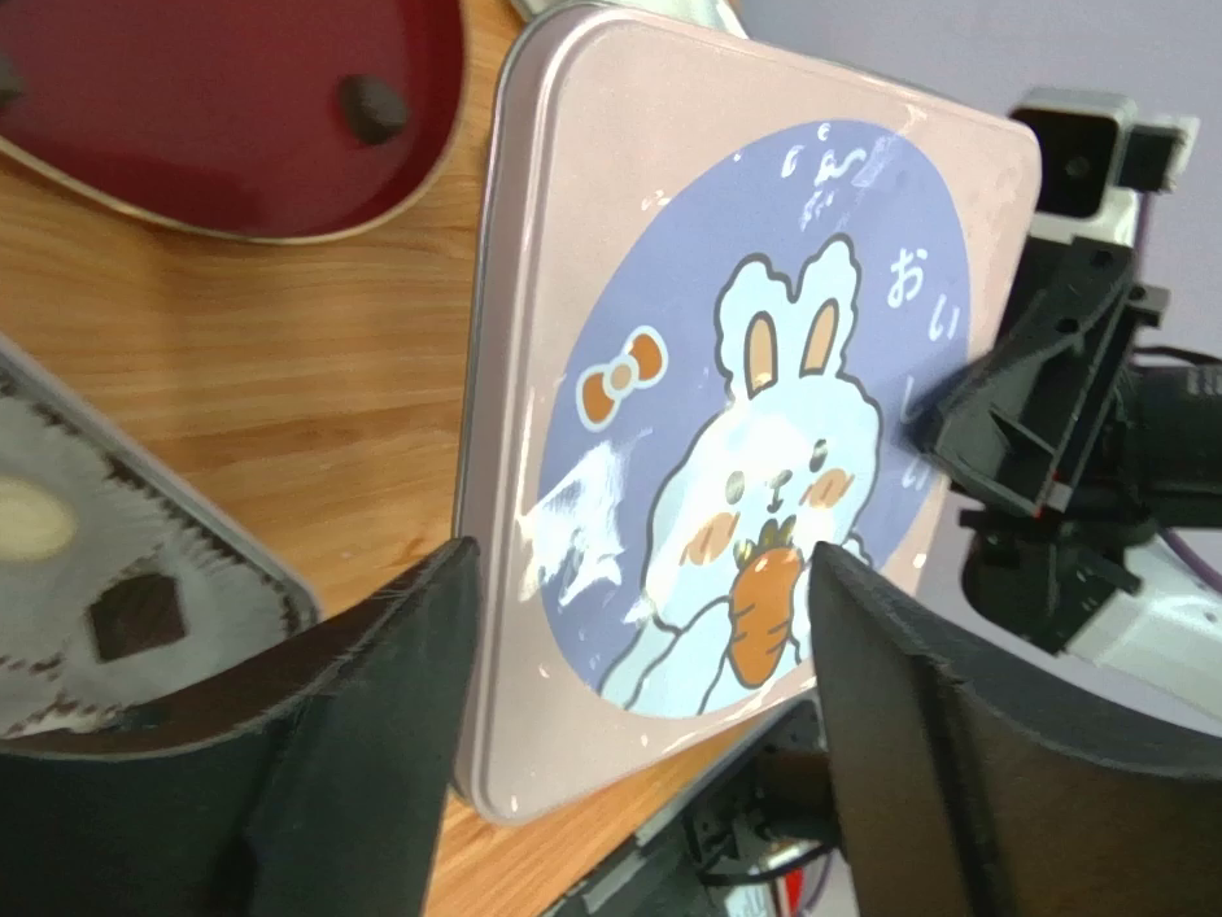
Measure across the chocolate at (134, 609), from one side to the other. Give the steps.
Actual size ≈ 2.5 cm
Edge pixels: (127, 579), (144, 650)
Size in the image = √((144 − 127)² + (650 − 579)²) = 73 px
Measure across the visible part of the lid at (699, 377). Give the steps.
Actual size ≈ 17.4 cm
Edge pixels: (581, 793), (792, 54)
Size in the image = √((792 − 581)² + (793 − 54)²) = 769 px
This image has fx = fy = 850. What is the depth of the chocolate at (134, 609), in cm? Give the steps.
Depth = focal length × actual size / size in the image = 850 × 2.5 / 73 = 29.1 cm
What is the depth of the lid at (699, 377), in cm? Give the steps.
Depth = focal length × actual size / size in the image = 850 × 17.4 / 769 = 19.2 cm
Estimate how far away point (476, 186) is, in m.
0.48
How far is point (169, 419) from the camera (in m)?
0.32
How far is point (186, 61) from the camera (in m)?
0.34
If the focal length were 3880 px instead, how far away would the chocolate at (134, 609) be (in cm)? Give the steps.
Depth = focal length × actual size / size in the image = 3880 × 2.5 / 73 = 132.9 cm
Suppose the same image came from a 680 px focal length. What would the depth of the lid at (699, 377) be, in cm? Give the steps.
Depth = focal length × actual size / size in the image = 680 × 17.4 / 769 = 15.4 cm
